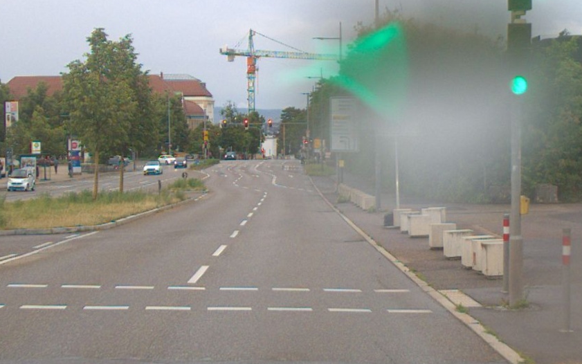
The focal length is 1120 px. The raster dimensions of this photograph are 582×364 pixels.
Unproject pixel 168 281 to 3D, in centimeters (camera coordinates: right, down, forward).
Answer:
(-172, 133, 1578)

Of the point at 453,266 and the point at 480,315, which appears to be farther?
the point at 453,266

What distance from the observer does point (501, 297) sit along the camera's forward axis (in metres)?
14.0

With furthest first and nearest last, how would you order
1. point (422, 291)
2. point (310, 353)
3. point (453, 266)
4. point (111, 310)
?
point (453, 266) > point (422, 291) > point (111, 310) > point (310, 353)

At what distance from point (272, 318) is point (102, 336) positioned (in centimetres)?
205

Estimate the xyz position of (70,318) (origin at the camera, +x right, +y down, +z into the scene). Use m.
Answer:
(-2.30, 1.37, 11.77)

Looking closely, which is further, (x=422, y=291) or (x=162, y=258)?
(x=162, y=258)

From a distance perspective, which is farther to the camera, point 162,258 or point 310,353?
point 162,258

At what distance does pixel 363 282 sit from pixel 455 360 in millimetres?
6443

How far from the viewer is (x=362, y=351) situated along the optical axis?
32.2ft

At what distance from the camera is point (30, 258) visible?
19.3m

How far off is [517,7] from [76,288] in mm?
6591

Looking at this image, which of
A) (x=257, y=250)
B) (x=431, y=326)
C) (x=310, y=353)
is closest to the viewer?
(x=310, y=353)

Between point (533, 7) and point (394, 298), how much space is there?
3.90m

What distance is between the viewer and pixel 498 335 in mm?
10736

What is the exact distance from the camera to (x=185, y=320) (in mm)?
11653

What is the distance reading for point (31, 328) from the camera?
1101 centimetres

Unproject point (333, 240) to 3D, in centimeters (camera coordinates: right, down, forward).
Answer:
(101, 133, 2670)

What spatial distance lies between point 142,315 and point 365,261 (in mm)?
8674

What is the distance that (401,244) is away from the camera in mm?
24510

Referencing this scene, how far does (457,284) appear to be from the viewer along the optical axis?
15.7m

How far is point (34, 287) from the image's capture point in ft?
48.1

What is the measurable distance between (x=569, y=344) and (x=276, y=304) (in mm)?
4408
